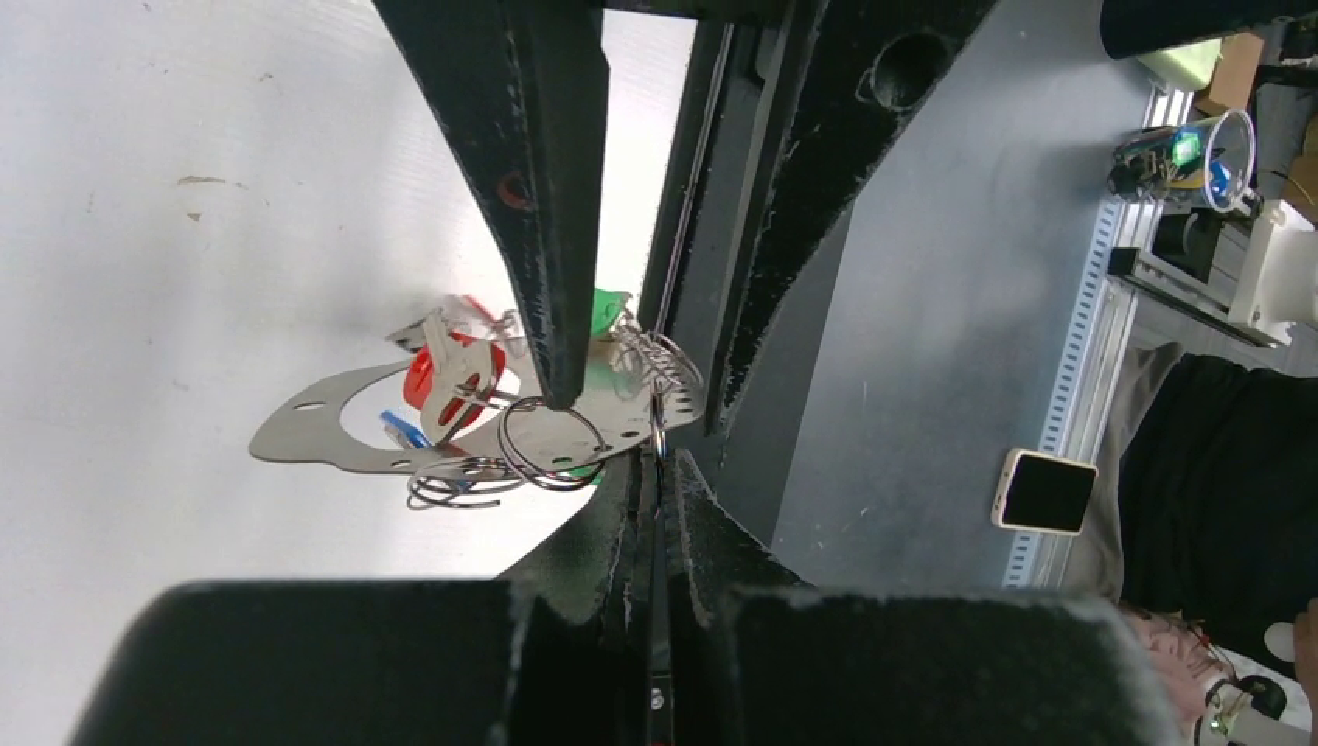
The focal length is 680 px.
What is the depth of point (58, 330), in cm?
28.4
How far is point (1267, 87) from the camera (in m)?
2.749
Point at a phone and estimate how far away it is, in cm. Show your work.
Location: (1045, 485)
Edges: (1036, 530), (1053, 456)
Span in pixels = √((1053 − 1036)² + (530 − 456)²) = 76 px
True span ≈ 7.9 cm
Depth = focal length × true span ÷ span in pixels = 680 × 7.9 ÷ 76 = 70.7 cm
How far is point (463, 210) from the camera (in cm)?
35.9
